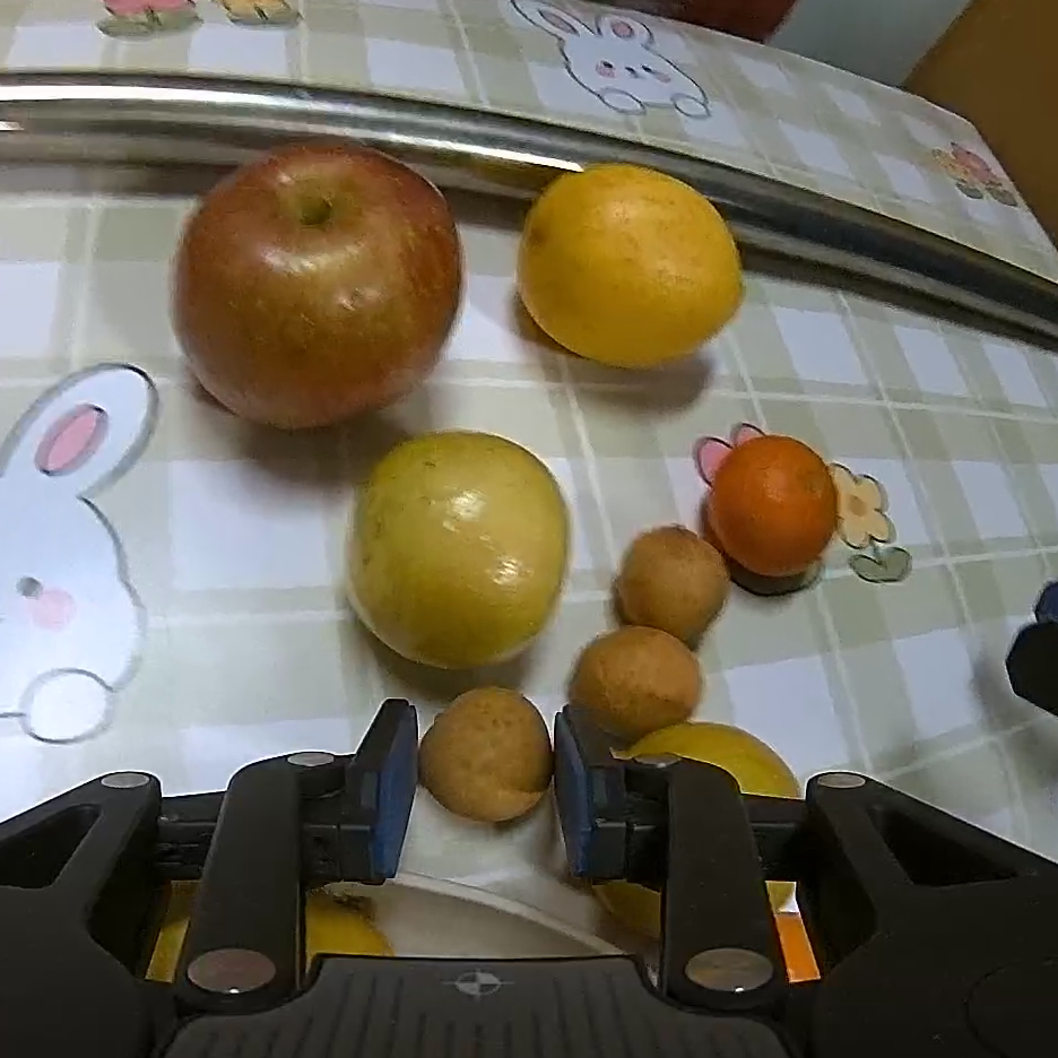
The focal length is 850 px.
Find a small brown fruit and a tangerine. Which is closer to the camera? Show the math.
Small brown fruit: at (486, 754), depth ≈ 15.3 cm
Tangerine: at (769, 514), depth ≈ 20.6 cm
Comparison: 15.3 < 20.6
Answer: small brown fruit
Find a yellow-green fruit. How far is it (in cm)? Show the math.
Position in the image: (461, 529)
Edges: (440, 666), (475, 433)
Size in pixels = sqrt((475 - 440)^2 + (666 - 433)^2) = 236 px
Physical size ≈ 4.6 cm
Depth = focal length * physical size / size in pixels = 850 * 4.6 / 236 = 16.6 cm
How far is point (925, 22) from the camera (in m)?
0.80
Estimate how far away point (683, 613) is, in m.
0.19
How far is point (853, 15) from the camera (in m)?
0.79
